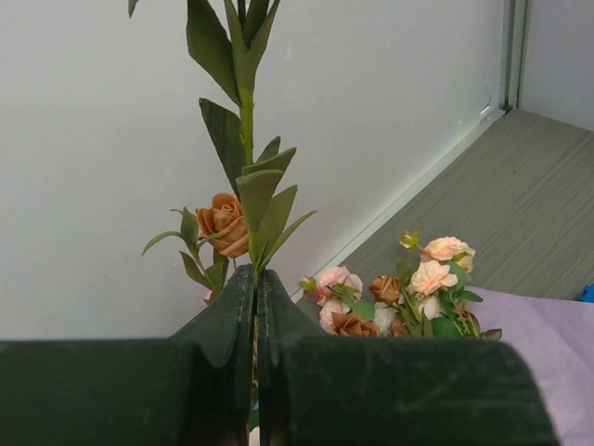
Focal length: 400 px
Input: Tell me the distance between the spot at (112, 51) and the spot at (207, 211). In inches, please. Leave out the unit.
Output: 8.7
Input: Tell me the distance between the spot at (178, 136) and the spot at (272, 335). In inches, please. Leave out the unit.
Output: 16.8
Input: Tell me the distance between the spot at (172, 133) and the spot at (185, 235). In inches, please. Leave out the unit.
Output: 9.2
